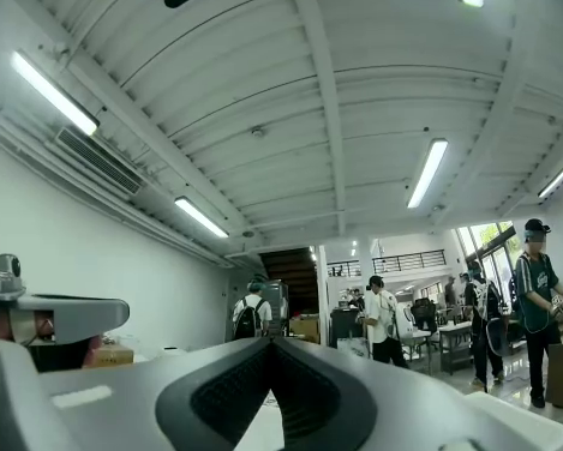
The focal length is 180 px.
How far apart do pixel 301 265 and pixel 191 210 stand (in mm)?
2976

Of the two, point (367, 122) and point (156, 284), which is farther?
point (156, 284)

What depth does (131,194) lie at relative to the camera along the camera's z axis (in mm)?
2059

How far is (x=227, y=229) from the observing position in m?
3.486

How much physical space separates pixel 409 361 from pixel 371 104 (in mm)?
3625

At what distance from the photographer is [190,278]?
356.7 centimetres

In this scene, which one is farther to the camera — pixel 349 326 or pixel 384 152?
pixel 349 326

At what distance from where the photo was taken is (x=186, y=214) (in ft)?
9.761

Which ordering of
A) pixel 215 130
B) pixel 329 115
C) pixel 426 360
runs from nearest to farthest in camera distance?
pixel 329 115, pixel 215 130, pixel 426 360

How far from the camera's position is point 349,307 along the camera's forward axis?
10.362ft

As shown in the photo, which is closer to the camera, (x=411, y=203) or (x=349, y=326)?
(x=411, y=203)

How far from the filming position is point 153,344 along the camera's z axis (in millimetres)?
2256

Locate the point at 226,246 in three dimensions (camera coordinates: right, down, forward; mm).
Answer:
(-1310, 484, 4160)

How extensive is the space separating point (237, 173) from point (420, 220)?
11.315ft

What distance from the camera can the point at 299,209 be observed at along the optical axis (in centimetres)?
300.9

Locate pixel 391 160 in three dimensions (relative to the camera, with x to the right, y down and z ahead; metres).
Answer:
(1.354, -0.831, 2.033)

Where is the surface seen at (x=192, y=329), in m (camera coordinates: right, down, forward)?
(-1.894, 2.175, 3.212)

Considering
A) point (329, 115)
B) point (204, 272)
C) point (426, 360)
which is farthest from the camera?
point (204, 272)

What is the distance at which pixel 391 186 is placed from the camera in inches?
96.67

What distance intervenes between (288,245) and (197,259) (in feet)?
7.064

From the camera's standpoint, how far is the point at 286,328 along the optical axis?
9.537 ft

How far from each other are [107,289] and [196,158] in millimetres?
2262

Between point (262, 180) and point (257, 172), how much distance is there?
0.170 meters
